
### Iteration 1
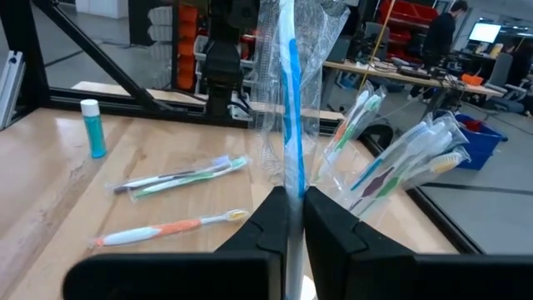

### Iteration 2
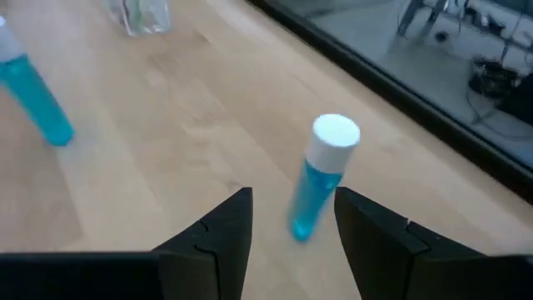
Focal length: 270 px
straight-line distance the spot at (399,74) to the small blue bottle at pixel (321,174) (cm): 218
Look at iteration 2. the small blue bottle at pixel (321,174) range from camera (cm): 13
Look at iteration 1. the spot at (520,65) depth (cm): 354
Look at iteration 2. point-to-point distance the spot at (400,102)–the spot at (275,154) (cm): 16
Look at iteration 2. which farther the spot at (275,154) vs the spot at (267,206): spot at (275,154)
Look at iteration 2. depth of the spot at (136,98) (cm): 26
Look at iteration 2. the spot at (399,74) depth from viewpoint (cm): 200
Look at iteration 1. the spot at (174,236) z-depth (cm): 33
